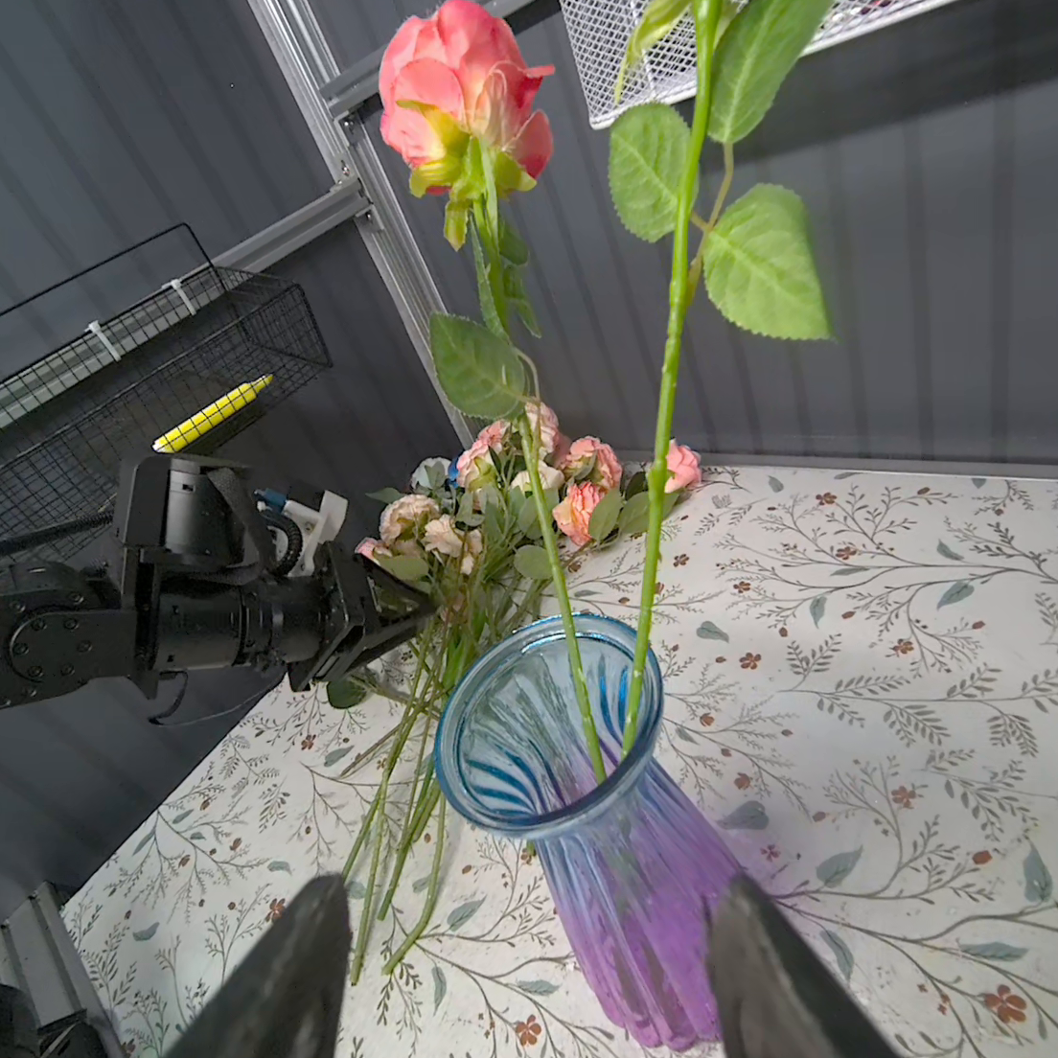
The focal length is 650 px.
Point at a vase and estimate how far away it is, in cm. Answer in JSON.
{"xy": [638, 863], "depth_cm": 27.5}
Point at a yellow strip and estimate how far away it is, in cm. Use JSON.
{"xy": [217, 412], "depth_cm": 58.3}
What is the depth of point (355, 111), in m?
0.759
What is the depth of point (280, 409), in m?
0.786
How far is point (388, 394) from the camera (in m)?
0.895
